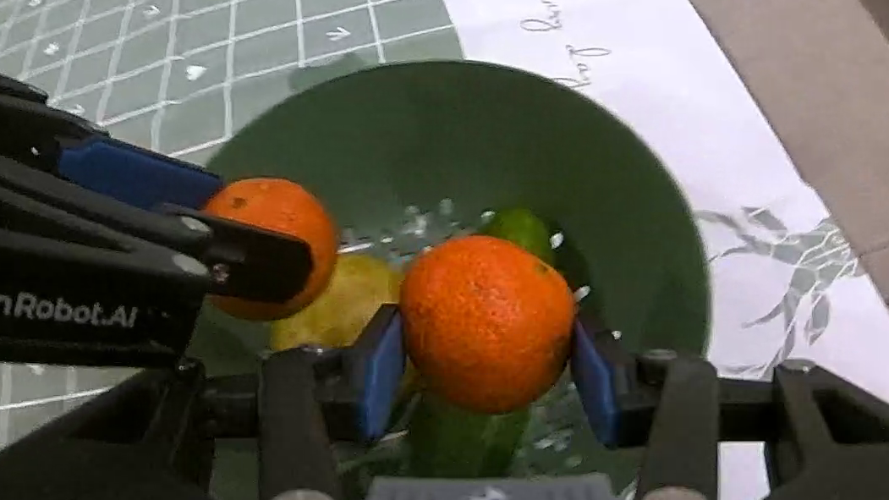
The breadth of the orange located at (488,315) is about 1.4 inches.
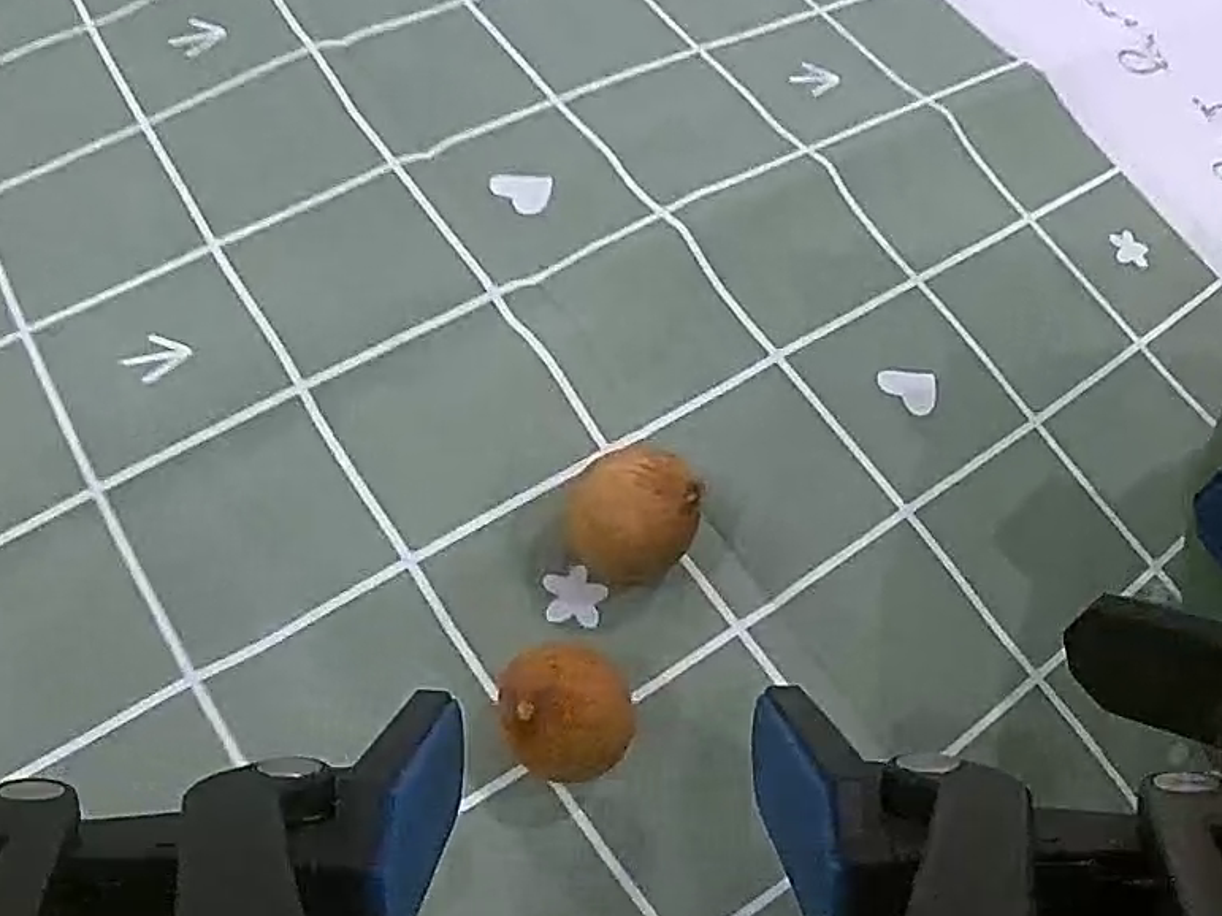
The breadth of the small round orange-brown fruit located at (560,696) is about 0.9 inches.
